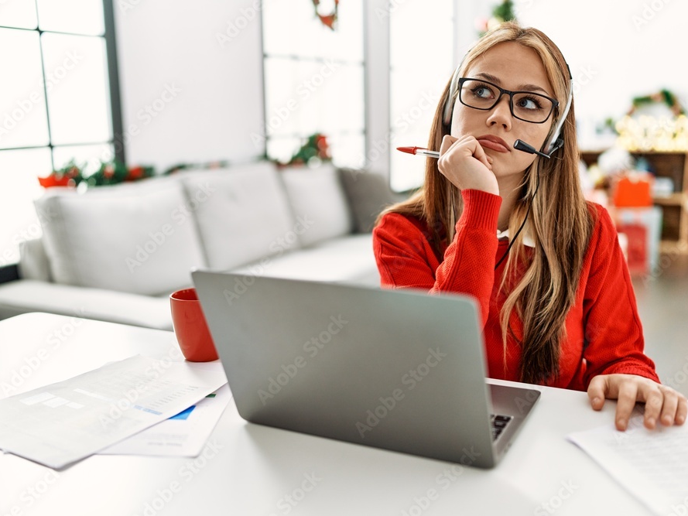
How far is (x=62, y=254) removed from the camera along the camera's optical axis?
239 centimetres

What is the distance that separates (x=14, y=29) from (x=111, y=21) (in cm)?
47

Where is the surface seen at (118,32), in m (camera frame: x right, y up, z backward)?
(-0.98, 0.98, -2.89)

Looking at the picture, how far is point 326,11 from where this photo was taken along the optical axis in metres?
4.40

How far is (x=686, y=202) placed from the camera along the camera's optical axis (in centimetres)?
537

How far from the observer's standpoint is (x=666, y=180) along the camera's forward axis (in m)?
5.58

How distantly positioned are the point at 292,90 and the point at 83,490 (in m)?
3.74

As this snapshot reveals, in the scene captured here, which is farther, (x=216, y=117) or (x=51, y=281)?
(x=216, y=117)

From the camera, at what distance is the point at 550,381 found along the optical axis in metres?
1.23

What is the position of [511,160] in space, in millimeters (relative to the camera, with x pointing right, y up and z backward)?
(304, 178, -1219)

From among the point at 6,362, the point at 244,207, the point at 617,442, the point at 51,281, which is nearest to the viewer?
the point at 617,442

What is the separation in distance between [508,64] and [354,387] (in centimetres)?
74

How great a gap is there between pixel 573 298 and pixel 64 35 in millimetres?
2337

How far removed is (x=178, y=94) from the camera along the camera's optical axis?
323 cm

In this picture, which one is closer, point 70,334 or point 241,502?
point 241,502

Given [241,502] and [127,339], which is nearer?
[241,502]

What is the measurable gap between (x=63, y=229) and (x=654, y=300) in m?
3.35

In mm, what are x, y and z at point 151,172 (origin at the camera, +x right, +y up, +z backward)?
(-865, 385, -2993)

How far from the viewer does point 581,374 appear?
1.28 meters

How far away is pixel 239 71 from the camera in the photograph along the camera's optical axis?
3664 mm

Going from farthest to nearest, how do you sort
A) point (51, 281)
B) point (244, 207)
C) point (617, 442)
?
point (244, 207), point (51, 281), point (617, 442)

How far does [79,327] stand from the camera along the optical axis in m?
1.30

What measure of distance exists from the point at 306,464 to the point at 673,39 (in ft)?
19.5
